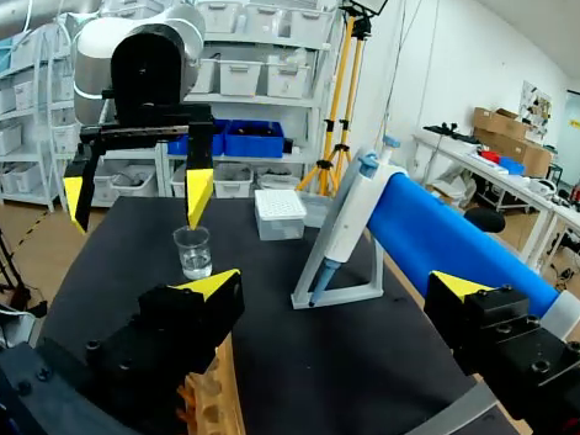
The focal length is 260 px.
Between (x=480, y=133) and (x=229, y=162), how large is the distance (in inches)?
115.41

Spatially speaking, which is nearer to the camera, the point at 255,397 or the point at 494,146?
the point at 255,397

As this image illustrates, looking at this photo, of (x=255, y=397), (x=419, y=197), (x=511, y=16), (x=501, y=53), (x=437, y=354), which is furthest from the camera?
(x=501, y=53)

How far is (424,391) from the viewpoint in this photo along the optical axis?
270 mm

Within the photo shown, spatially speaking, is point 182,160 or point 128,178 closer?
point 128,178

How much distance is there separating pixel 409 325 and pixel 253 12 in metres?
1.859

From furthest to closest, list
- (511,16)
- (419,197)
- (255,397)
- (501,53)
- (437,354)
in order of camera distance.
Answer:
(501,53), (511,16), (437,354), (255,397), (419,197)

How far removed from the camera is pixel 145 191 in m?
1.736

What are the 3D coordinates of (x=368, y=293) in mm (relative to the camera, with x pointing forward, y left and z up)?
(437, -136, -140)

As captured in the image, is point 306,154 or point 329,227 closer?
point 329,227

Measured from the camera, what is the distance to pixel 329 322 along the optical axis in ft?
1.304

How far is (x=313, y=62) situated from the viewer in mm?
1869

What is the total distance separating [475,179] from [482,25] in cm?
203.1

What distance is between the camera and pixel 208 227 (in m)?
0.614

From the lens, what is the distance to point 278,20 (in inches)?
54.96

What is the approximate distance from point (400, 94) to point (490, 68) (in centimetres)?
151.8

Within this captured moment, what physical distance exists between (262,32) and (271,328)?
5.738 ft

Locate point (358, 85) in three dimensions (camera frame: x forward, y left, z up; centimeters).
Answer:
(215.0, -62.0, 123.4)

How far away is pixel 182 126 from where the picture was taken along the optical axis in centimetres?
21.0

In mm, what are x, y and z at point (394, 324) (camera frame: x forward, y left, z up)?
(386, -166, -186)

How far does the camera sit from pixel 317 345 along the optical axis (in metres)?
0.358

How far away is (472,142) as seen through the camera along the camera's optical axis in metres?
1.727

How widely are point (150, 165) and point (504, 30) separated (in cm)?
445.6
